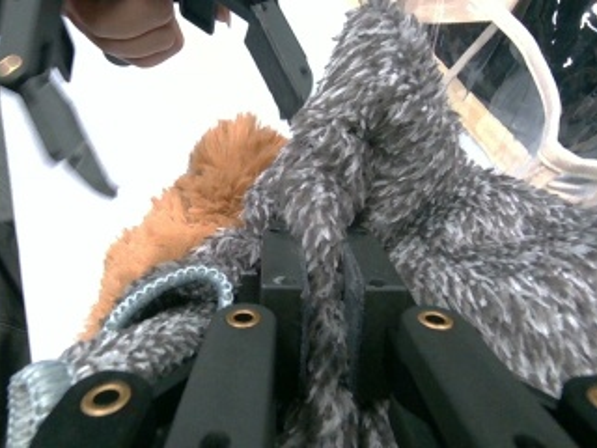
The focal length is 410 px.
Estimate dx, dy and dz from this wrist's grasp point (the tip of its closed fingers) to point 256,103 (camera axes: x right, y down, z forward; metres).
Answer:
(-0.054, -0.154, 0.382)

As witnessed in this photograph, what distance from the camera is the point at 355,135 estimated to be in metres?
0.096

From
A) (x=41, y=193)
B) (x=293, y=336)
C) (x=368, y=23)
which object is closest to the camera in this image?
(x=293, y=336)

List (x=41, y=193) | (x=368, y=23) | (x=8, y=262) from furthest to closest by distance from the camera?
(x=8, y=262)
(x=41, y=193)
(x=368, y=23)

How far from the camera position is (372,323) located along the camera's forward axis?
3.03 inches

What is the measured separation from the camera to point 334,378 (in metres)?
0.083

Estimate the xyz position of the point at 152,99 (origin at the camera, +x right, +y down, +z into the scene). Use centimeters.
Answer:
(-17.5, -14.8, 47.3)

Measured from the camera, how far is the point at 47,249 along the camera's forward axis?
349 mm

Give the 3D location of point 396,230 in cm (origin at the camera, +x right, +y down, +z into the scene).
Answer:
(2.6, 0.2, 10.8)

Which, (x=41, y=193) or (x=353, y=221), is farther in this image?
(x=41, y=193)

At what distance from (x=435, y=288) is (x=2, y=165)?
4.770 feet

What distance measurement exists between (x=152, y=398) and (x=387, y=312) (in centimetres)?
4.3

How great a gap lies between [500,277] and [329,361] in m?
0.045

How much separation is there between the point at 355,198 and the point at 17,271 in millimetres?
482

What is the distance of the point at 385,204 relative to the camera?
106 millimetres

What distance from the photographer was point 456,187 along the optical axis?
0.378 feet

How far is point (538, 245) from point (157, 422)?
0.093m

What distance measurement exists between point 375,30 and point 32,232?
36.9cm

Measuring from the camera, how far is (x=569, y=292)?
0.093m

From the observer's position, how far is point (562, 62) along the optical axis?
42.3cm

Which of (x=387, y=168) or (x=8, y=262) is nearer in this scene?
(x=387, y=168)

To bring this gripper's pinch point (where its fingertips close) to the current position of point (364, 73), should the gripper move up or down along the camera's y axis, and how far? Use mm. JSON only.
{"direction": "up", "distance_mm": 42}

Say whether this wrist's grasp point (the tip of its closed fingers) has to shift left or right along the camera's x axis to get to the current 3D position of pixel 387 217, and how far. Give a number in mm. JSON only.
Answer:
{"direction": "right", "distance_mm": 21}

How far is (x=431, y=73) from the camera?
10.4 centimetres

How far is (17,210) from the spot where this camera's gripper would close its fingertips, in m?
0.367

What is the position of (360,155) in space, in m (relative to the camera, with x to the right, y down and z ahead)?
(0.015, -0.016, 0.097)

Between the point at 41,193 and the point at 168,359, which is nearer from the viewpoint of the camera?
the point at 168,359
